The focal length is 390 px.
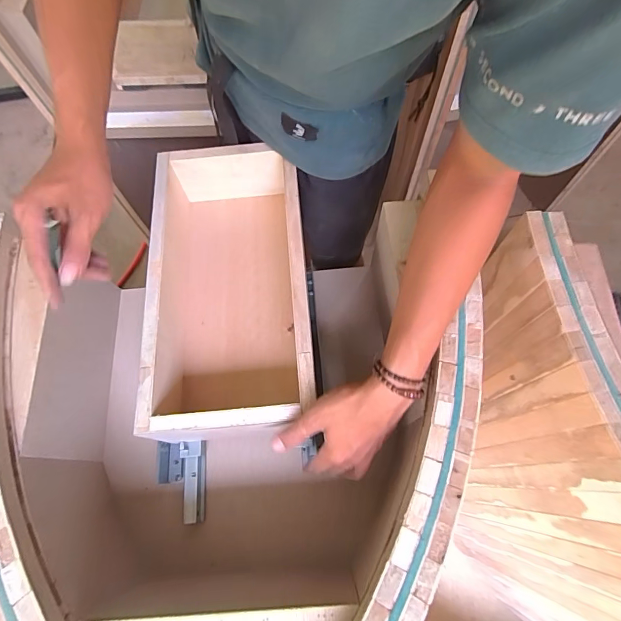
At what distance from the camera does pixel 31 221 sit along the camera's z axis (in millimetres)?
339

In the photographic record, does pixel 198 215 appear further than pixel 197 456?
Yes

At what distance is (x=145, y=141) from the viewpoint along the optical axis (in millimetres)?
690

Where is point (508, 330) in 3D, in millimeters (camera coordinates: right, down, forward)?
(262, 27, 517)

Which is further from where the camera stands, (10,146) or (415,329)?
(10,146)

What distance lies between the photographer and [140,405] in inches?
17.00

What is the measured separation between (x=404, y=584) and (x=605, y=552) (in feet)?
0.860

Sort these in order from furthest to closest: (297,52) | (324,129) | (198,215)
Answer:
(198,215) → (324,129) → (297,52)

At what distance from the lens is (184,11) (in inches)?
27.52

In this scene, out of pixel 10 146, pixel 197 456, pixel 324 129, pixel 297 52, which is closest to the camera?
pixel 297 52

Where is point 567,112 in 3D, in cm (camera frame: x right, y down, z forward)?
(14.2, -10.9, 21.5)

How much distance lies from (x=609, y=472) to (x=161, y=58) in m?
0.951

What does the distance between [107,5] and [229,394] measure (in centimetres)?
43.0

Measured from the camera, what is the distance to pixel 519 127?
0.781 feet

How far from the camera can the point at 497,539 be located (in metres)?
0.705

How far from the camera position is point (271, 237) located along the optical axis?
628mm

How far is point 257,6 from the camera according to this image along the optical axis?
0.904 feet

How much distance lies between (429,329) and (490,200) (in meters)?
0.122

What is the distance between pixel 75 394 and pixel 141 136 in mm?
453

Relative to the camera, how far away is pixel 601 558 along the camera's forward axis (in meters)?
0.425

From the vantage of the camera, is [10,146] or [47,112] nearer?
[47,112]

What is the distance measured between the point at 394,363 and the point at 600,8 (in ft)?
0.862

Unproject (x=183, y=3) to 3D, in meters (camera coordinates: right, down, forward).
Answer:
(-0.225, -0.545, 0.693)
